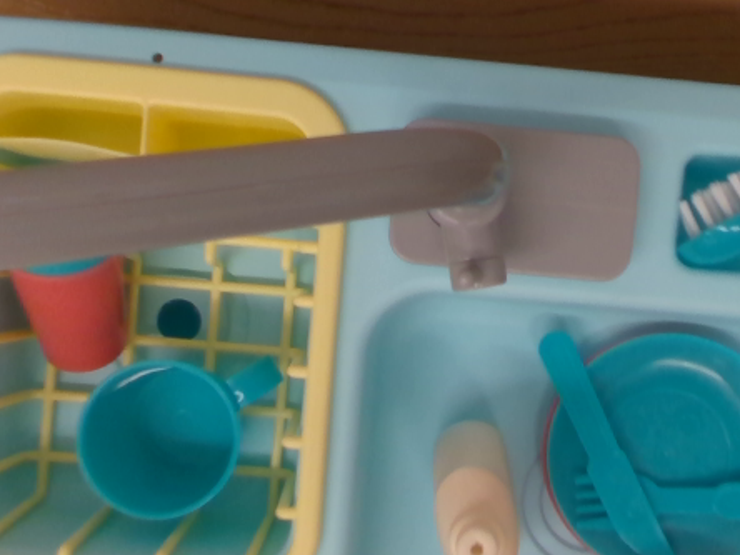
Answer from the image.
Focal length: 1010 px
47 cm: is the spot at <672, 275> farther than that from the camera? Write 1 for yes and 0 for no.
0
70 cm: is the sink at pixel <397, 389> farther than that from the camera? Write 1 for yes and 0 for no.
0
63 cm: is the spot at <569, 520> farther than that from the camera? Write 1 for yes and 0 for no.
0
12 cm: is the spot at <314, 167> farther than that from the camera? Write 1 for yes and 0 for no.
1
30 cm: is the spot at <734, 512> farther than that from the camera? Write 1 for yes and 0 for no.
1
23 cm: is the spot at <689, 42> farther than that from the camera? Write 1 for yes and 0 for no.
1
